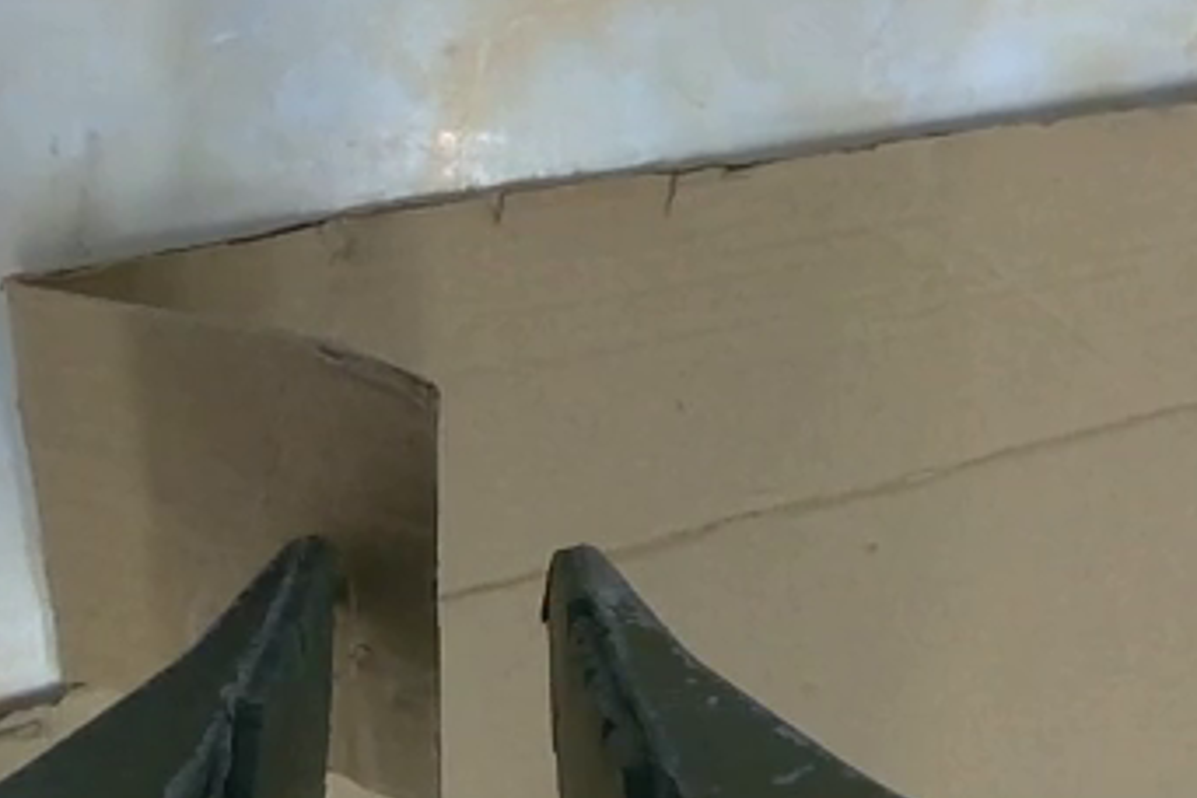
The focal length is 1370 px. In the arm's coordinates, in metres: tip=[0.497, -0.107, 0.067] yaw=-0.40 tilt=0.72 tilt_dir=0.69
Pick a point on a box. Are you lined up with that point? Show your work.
Box: pixel (1079, 456)
Where the gripper would land if lowered vertically: (456, 580)
Gap right in the picture: about 0.143 m
Gap up in the picture: about -0.017 m (measured parallel to the ground, though from here the point appears above the landing spot)
Picture right, in the arm's axes = (cos(yaw), sin(yaw)) = (cos(-0.40), sin(-0.40)) = (0.921, -0.389)
Picture up, in the arm's axes = (-sin(yaw), cos(yaw)) = (0.389, 0.921)
Move = gap right * picture right + gap up * picture up = 0.143 * (0.921, -0.389) + (-0.017) * (0.389, 0.921) = (0.125, -0.071) m
Goal = tip + move = (0.497, -0.107) + (0.125, -0.071) = (0.622, -0.178) m
Length of the move = sqrt(0.125^2 + (-0.071)^2) = 0.144 m
Lined up (within 0.02 m)? 0.144 >= 0.02, so no
